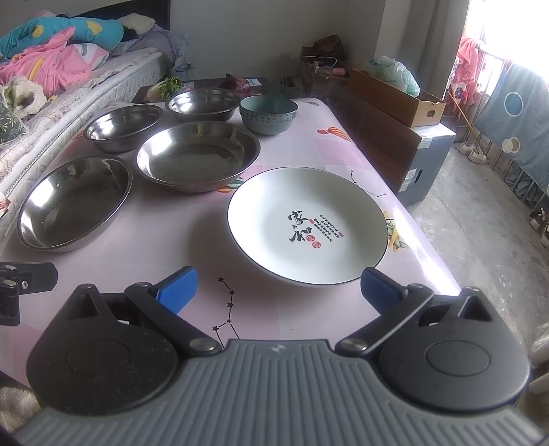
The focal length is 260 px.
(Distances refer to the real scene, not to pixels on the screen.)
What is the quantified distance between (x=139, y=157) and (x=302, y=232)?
269 mm

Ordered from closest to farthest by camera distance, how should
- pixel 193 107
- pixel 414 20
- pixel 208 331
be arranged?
pixel 208 331, pixel 193 107, pixel 414 20

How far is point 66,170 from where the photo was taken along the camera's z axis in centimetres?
31.0

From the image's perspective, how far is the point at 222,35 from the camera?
1.572m

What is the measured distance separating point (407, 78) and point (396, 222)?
35.82 inches

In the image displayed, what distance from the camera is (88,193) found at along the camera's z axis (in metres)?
0.315

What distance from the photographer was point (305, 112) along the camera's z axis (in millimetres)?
612

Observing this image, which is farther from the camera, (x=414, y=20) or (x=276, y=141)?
(x=414, y=20)

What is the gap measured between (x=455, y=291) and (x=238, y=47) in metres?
2.000

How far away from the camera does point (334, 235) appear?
0.982 ft

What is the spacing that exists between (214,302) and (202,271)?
3.9cm

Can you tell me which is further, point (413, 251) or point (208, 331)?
point (413, 251)

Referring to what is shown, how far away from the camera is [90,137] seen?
15.17 inches

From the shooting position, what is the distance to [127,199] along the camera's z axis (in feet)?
1.058

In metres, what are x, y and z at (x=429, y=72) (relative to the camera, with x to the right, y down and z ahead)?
(0.874, -0.793, 1.144)

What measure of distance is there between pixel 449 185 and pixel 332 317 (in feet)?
5.109

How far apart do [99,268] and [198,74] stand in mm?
1936

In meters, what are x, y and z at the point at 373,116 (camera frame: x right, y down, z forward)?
(0.409, -0.403, 1.003)

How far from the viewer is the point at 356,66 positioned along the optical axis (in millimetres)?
1472

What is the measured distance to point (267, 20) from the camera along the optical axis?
1529mm

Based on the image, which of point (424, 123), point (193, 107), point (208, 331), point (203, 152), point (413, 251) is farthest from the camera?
point (424, 123)

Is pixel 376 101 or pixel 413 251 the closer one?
pixel 413 251

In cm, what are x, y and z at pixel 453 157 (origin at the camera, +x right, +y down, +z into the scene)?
(140.9, -42.3, 169.1)
